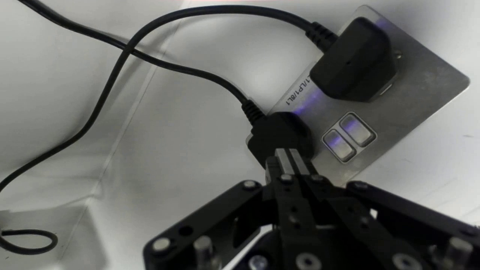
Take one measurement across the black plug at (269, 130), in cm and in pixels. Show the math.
Actual span ≈ 4.7 cm
Opposite edges: (249, 135), (305, 124)
Apparent span = √((305 - 249)² + (135 - 124)²) = 57 px
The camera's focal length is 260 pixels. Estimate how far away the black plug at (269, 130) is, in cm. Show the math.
Depth = focal length × actual span / apparent span = 260 × 4.7 / 57 = 21.4 cm
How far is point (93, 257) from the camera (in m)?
0.49
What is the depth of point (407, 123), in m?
0.17
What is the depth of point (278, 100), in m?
0.23
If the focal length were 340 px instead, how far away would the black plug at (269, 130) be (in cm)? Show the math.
Depth = focal length × actual span / apparent span = 340 × 4.7 / 57 = 28.0 cm
